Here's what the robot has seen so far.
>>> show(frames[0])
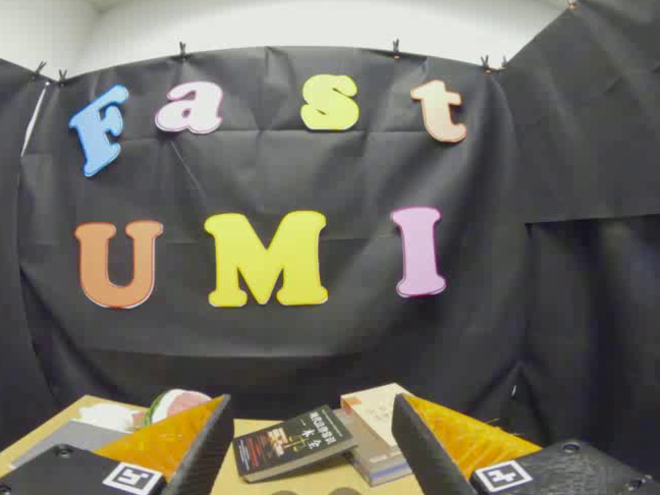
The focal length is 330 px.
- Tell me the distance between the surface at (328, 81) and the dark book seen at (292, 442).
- 127.8 cm
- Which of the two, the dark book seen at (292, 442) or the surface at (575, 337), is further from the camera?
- the surface at (575, 337)
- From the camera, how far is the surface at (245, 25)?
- 104.8 cm
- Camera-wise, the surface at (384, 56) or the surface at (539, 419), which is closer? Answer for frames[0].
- the surface at (539, 419)
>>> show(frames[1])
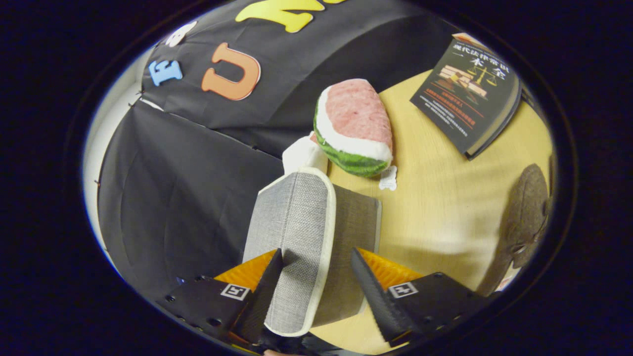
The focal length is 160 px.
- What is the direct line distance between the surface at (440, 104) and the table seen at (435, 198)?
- 18.5 cm
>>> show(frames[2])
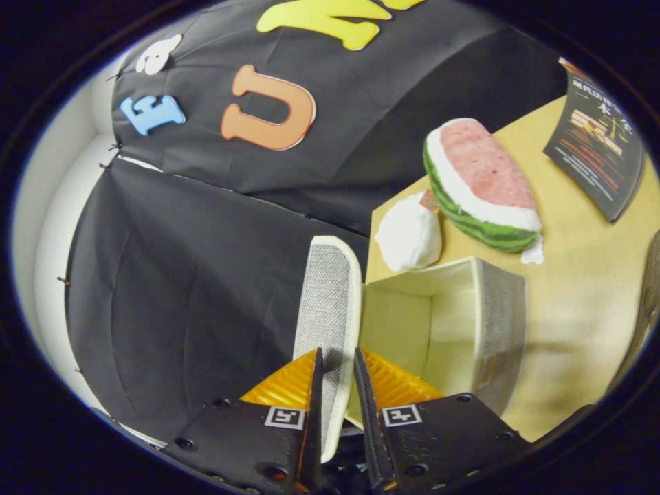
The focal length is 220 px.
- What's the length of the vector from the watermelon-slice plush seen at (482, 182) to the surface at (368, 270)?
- 49.4 cm
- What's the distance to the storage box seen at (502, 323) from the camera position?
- 16.3 cm
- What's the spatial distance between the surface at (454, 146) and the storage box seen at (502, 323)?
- 31.4 cm
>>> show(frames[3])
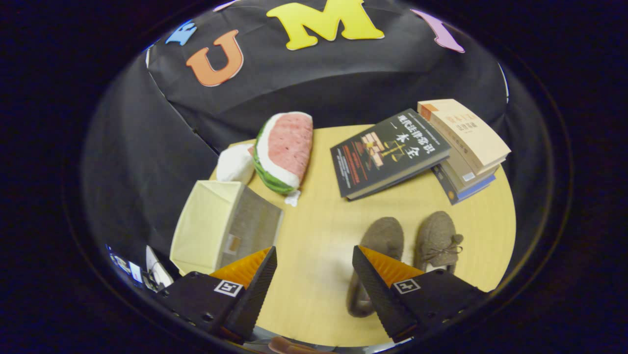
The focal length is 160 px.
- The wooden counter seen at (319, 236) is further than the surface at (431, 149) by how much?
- 8.2 cm
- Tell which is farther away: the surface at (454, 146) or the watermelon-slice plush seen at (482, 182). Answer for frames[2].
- the surface at (454, 146)
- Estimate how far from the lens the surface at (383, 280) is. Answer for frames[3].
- 7.4 cm
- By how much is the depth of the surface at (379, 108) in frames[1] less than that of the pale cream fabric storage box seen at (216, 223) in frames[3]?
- 11.9 cm
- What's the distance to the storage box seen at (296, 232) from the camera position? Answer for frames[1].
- 14.5 cm
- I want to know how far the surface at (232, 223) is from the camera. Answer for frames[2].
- 92.4 cm
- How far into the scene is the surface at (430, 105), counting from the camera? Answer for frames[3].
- 31.8 cm
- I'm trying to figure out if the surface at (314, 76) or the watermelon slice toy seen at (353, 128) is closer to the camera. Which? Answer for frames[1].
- the watermelon slice toy seen at (353, 128)
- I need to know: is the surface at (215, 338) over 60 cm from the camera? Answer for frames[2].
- yep
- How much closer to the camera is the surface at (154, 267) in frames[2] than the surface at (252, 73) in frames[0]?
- 25.5 cm
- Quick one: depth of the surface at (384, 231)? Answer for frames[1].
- 25.6 cm
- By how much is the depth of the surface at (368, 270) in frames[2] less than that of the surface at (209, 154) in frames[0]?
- 30.1 cm
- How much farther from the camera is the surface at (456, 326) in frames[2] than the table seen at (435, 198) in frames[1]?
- 10.3 cm
